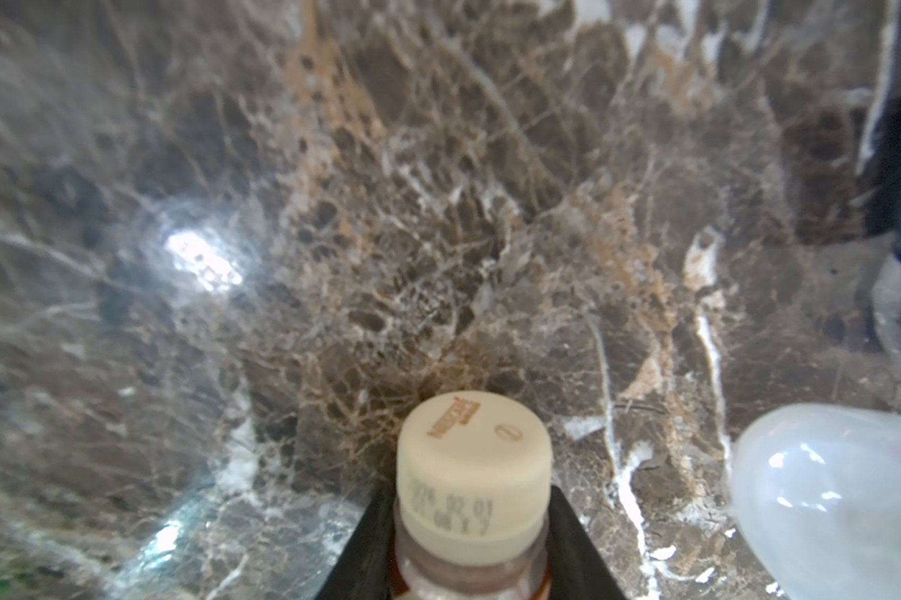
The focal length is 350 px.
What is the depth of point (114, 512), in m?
0.079
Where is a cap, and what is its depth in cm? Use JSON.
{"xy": [474, 451], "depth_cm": 7.0}
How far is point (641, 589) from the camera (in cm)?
15.0
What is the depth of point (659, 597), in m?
0.157
